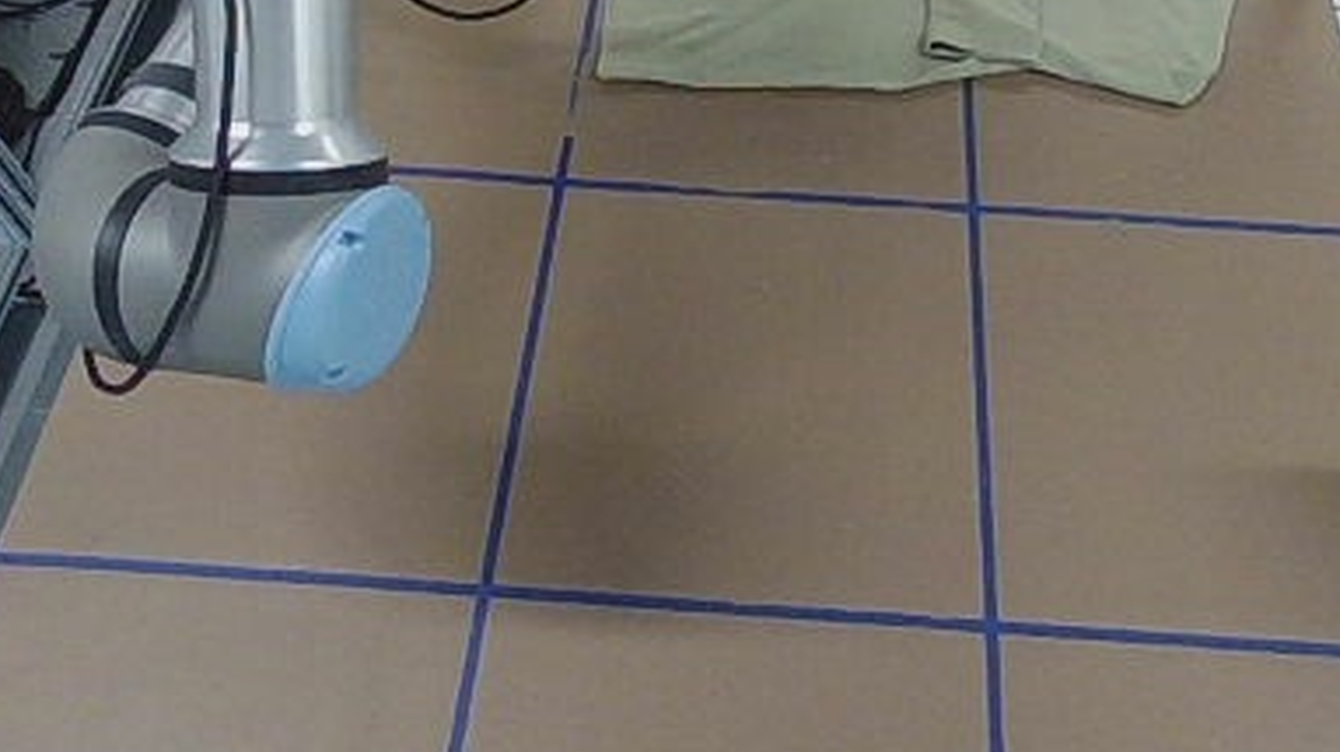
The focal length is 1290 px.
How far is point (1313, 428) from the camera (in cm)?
110.4
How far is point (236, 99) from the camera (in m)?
0.669
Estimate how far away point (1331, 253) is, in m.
1.203
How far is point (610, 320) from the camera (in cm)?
116.1
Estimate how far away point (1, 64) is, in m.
2.297
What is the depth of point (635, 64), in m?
1.328
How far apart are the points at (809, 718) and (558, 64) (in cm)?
69.6
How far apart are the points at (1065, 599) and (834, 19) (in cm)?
64.6
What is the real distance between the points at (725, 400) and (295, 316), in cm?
50.9
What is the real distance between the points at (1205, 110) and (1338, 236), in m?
0.181
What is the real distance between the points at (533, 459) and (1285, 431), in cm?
63.9
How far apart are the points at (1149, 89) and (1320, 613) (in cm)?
53.4
